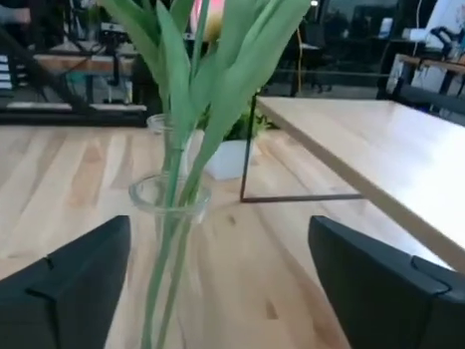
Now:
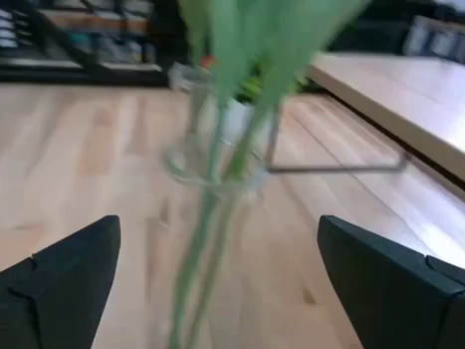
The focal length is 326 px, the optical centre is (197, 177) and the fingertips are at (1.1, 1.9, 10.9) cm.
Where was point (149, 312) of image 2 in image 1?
[127, 328]
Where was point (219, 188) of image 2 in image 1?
[177, 213]
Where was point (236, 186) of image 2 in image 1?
[190, 210]
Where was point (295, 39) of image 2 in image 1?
[226, 100]
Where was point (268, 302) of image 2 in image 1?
[234, 317]
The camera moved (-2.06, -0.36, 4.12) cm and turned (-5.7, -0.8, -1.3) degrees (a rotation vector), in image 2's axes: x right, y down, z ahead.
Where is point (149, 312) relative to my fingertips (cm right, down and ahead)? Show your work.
In image 1: (127, 328)
Lens distortion: small
Without the rotation = (127, 328) rotated by (5.7, 0.8, 1.3) degrees = (131, 288)
Disparity in y = 288 - 312 = -24 px
Pixels from centre = 288 - 177 = 111 px
Depth = (focal length · move down - pixels from centre · move ahead) / disparity = (326 · (-0.36) - 111 · 4.12) / (-24) = (-117.36 - 457.32) / (-24) = -574.68 / (-24) = 23.9 cm
Right of the camera = (x - centre x) · depth / focal length = (149 - 197) · 23.9 / 326 = -3.5 cm
Down from the camera = (y - centre y) · depth / focal length = (312 - 177) · 23.9 / 326 = 9.9 cm
Offset = (right, down, depth) - fingertips = (-3.5, 9.9, 23.9) - (1.1, 1.9, 10.9) = (-4.6, 8.0, 13.0) cm
Would closing now pinch that exact spot? no
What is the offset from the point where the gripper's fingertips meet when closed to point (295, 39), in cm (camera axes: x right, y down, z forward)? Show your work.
In image 1: (226, 100)
Lens distortion: small
Without the rotation = (226, 100) rotated by (5.7, 0.8, 1.3) degrees = (234, 65)
Disparity in x = 234 - 295 = -61 px
Pixels from centre = 234 - 197 = 37 px
Depth = (focal length · move right - pixels from centre · move ahead) / disparity = (326 · (-2.06) - 37 · 4.12) / (-61) = (-671.56 - 152.44) / (-61) = -824 / (-61) = 13.5 cm
Right of the camera = (x - centre x) · depth / focal length = (295 - 197) · 13.5 / 326 = 4.1 cm
Down from the camera = (y - centre y) · depth / focal length = (39 - 177) · 13.5 / 326 = -5.7 cm
Offset = (right, down, depth) - fingertips = (4.1, -5.7, 13.5) - (1.1, 1.9, 10.9) = (3.0, -7.6, 2.6) cm
Would closing now pinch that exact spot? no
